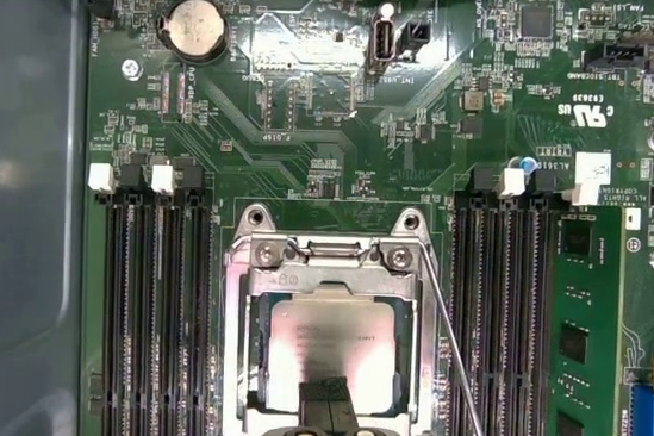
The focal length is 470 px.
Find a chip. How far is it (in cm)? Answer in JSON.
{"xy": [534, 16], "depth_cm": 17.0}
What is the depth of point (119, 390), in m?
0.17
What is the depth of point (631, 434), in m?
0.17
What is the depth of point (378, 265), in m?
0.17
